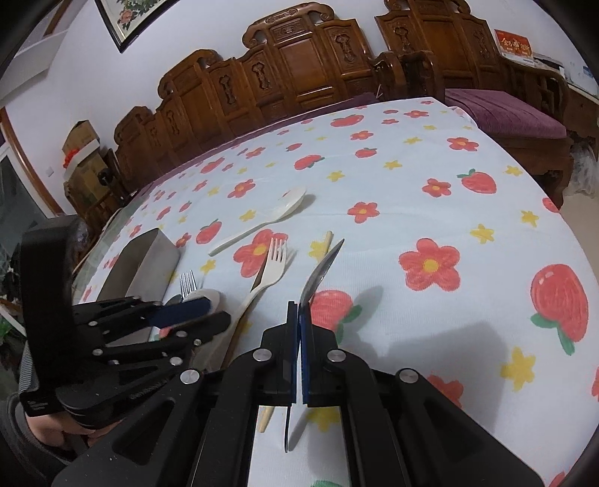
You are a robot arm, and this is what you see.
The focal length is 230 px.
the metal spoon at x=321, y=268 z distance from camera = 6 in
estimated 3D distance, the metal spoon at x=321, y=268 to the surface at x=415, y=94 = 33 in
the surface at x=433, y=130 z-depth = 12 in
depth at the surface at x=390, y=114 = 16 in
